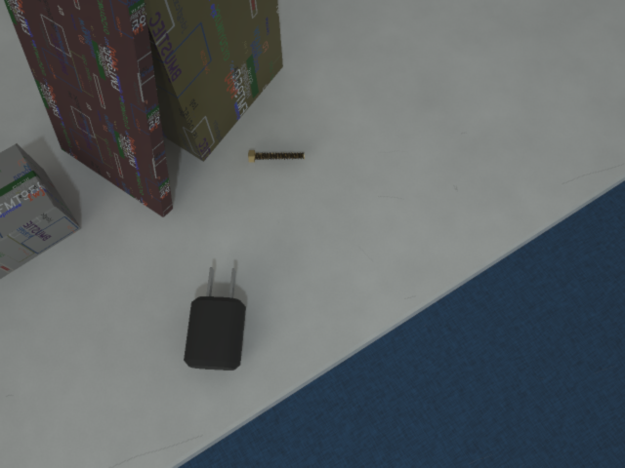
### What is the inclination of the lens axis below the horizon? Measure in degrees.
70 deg.

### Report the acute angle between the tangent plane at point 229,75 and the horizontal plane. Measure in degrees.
90 deg.

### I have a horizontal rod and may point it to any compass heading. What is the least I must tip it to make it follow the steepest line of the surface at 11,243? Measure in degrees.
90 deg.

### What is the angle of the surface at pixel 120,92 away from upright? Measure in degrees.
14 deg.

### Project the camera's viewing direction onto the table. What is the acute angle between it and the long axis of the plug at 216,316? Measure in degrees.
3 deg.

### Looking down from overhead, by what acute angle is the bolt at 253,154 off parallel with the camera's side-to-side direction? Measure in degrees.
1 deg.

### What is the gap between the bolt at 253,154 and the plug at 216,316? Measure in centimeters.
7 centimetres.

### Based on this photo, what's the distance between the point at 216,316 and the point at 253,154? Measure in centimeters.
11 centimetres.

